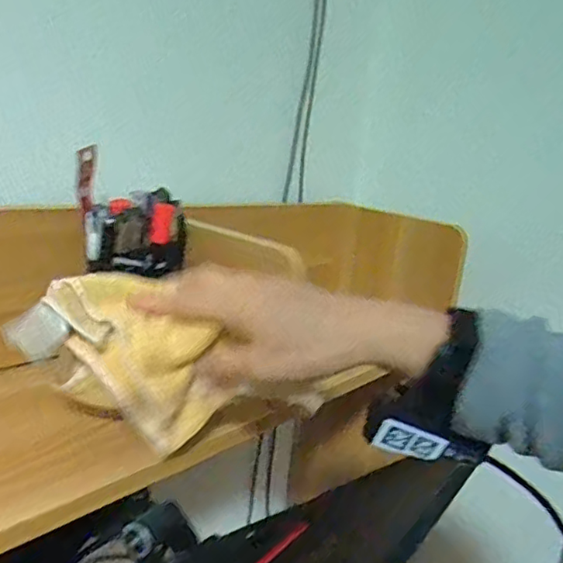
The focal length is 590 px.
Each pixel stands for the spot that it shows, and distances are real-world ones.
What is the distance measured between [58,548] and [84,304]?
0.331 m

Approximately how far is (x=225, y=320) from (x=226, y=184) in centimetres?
46.3

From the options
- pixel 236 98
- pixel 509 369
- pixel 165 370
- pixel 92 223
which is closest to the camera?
pixel 509 369

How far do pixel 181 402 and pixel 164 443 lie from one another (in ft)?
0.095

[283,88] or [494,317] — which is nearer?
[494,317]

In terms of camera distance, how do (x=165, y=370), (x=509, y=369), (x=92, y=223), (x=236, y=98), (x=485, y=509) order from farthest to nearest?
(x=236, y=98)
(x=485, y=509)
(x=92, y=223)
(x=165, y=370)
(x=509, y=369)

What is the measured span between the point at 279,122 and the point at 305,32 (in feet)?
0.352

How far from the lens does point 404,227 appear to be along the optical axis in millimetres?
716

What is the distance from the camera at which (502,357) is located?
0.288 meters

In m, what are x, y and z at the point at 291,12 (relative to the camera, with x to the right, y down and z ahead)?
(0.012, -0.316, 0.692)

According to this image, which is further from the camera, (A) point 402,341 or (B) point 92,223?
(B) point 92,223

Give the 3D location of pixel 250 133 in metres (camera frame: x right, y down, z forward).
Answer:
(-0.040, -0.190, 0.757)

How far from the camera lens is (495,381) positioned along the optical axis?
291mm

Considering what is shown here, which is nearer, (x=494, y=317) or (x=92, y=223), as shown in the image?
(x=494, y=317)

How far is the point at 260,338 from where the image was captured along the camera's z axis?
336mm

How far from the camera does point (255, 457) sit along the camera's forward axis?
826 millimetres

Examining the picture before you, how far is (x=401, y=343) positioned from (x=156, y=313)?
0.496 feet

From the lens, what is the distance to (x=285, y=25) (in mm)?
701

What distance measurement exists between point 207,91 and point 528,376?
0.616 metres

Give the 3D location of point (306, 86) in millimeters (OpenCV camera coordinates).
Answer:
(31, -237, 715)

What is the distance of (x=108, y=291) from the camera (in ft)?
1.225

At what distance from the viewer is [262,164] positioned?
2.480 ft

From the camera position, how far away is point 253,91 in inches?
29.29
